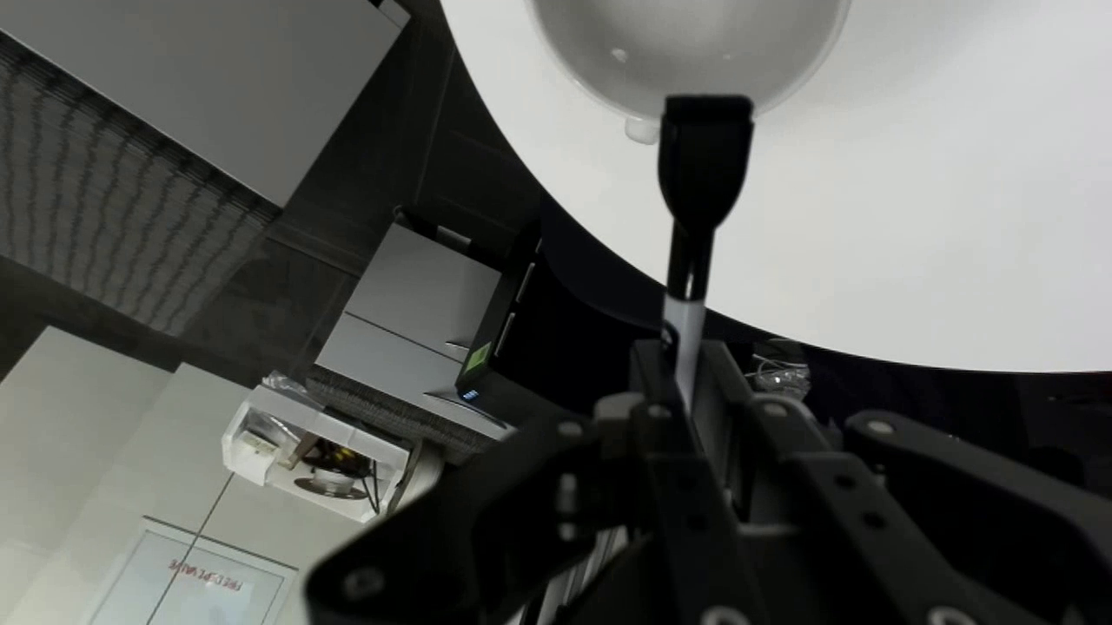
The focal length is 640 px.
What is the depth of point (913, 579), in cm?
7.5
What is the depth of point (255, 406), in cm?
158.0
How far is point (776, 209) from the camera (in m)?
0.421
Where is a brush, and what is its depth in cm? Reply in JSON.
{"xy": [691, 252], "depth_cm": 15.5}
